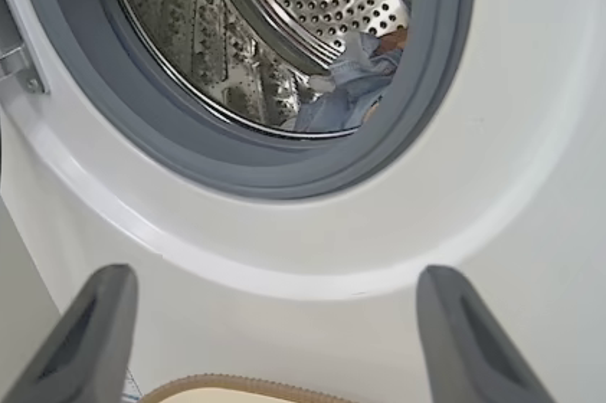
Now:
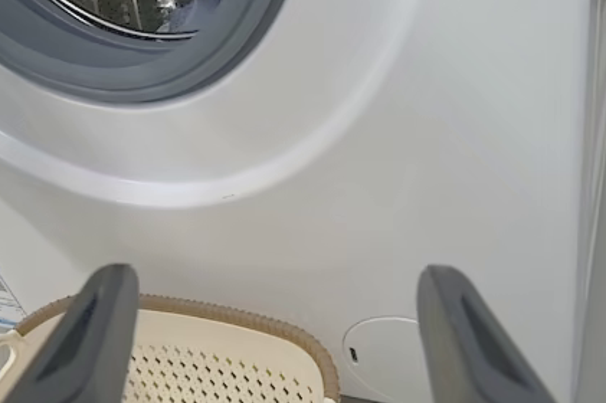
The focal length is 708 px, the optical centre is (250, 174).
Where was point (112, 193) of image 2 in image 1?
[242, 281]
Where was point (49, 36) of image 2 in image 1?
[194, 131]
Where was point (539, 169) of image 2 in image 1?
out of view
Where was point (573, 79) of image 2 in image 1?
out of view
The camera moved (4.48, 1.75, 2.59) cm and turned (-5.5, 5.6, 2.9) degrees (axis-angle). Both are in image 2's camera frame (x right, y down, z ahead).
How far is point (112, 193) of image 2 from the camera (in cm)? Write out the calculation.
Same point in image 1: (242, 281)
Lens distortion: small
With the camera's turn undone = (242, 281) rotated by (5.5, -5.6, -2.9) degrees = (177, 215)
Shift in x = 177 - 112 = 65 px
Pixels from centre = 177 - 250 = -73 px
Depth = (focal length * move right - pixels from centre * move ahead) / shift = (708 * 4.48 - (-73) * 2.59) / 65 = (3171.84 - (-189.07)) / 65 = 3360.91 / 65 = 51.7 cm
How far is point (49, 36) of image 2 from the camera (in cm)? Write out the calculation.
Same point in image 1: (194, 131)
Lens distortion: small
With the camera's turn undone = (194, 131) rotated by (5.5, -5.6, -2.9) degrees = (119, 66)
Shift in x = 119 - 49 = 70 px
Pixels from centre = 119 - 250 = -131 px
Depth = (focal length * move right - pixels from centre * move ahead) / shift = (708 * 4.48 - (-131) * 2.59) / 70 = (3171.84 - (-339.29)) / 70 = 3511.13 / 70 = 50.2 cm
